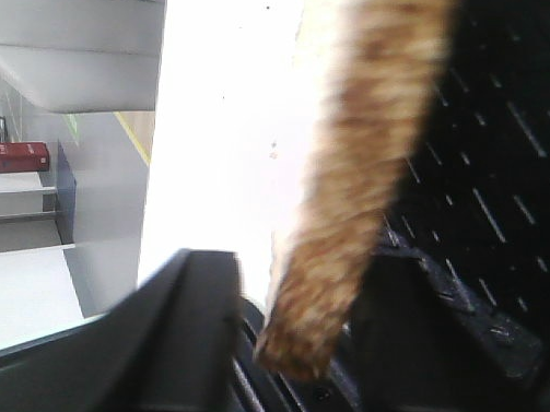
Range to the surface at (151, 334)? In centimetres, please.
8.6

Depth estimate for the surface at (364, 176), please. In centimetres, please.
9.4

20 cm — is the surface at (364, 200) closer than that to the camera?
Yes

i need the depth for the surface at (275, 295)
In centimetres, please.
10.6

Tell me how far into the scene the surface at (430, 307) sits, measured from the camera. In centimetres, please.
9.6

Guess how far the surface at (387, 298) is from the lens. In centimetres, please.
9.9

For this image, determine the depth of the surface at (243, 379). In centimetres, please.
19.0

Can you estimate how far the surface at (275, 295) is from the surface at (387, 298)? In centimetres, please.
2.2

